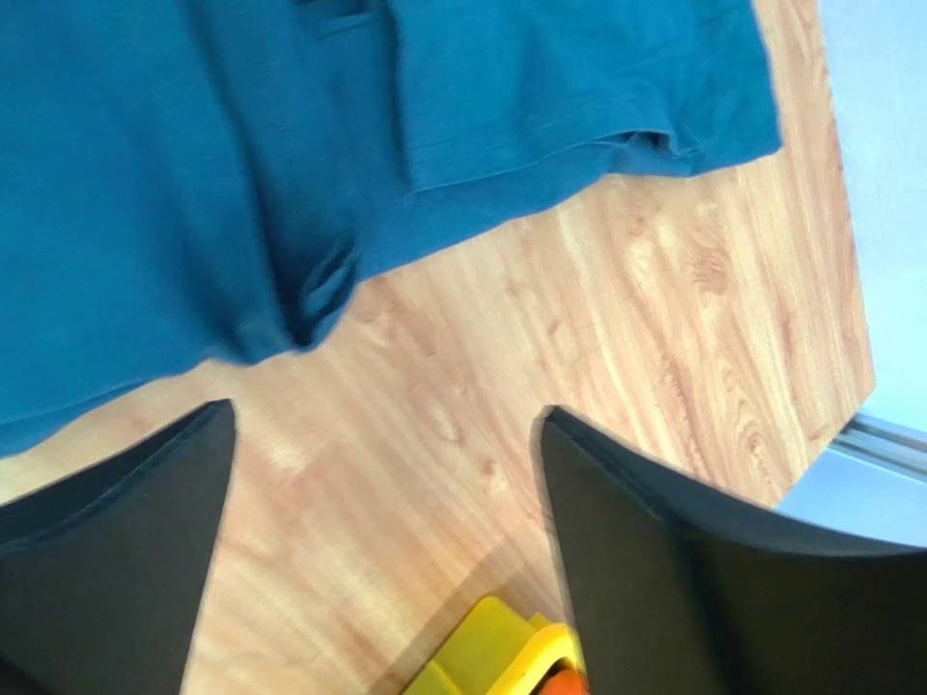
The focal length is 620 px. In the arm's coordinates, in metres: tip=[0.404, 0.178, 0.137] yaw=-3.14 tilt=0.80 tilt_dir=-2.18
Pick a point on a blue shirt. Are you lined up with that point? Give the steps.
Blue shirt: pixel (109, 189)
Where the gripper would land if lowered straight down: (241, 328)
Offset right in the image ≈ -0.042 m
Offset up in the image ≈ 0.053 m
Image right, in the arm's axes = (cos(yaw), sin(yaw)) = (cos(-3.14), sin(-3.14)) = (-1.000, -0.002)
Image up, in the arm's axes = (-sin(yaw), cos(yaw)) = (0.002, -1.000)
Move = offset right × image right + offset up × image up = -0.042 × (-1.000, -0.002) + 0.053 × (0.002, -1.000) = (0.042, -0.053) m
Target = tip + move = (0.404, 0.178) + (0.042, -0.053) = (0.446, 0.125) m
Length of the move = √(0.042² + (-0.053)²) = 0.068 m
Lined up (within 0.02 m)? 0.068 ≥ 0.02, so no
